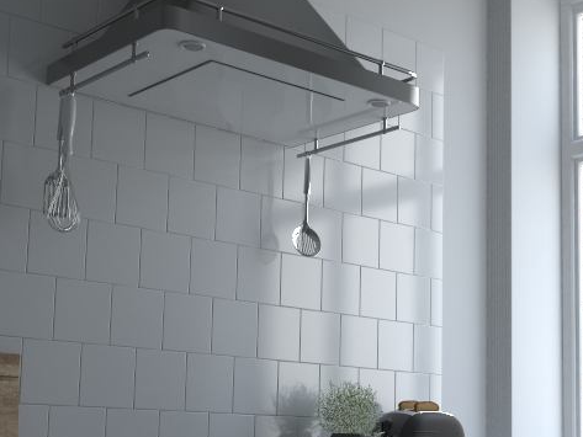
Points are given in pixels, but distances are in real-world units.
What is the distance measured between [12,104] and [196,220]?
62cm

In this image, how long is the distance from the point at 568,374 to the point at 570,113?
1.00 meters

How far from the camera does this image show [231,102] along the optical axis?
9.89 feet

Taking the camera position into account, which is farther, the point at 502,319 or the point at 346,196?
the point at 502,319

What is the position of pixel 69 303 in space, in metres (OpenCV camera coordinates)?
(-0.58, 0.22, 2.87)

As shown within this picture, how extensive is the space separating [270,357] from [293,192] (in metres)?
0.53

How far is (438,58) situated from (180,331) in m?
1.51

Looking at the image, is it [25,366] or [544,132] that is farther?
[544,132]

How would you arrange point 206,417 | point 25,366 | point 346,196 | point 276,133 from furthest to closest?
1. point 346,196
2. point 276,133
3. point 206,417
4. point 25,366

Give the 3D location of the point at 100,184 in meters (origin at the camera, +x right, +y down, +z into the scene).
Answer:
(-0.52, -0.09, 2.99)

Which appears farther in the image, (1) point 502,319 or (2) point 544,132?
(2) point 544,132

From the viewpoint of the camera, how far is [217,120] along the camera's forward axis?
317 centimetres

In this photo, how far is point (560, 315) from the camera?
4076mm

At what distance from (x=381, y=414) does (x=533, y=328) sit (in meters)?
0.77

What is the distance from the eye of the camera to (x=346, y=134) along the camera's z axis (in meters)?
3.61

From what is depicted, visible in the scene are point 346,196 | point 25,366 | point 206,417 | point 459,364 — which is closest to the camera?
point 25,366

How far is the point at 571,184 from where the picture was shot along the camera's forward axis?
416cm

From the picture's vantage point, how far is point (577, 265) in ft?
13.4

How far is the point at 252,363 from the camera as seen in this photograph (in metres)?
3.23

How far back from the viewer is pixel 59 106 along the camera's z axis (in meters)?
2.86

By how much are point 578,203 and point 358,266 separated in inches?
42.1

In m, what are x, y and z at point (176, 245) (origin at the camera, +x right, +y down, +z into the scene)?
(-0.33, 0.08, 3.12)

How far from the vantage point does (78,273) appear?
2.90 m
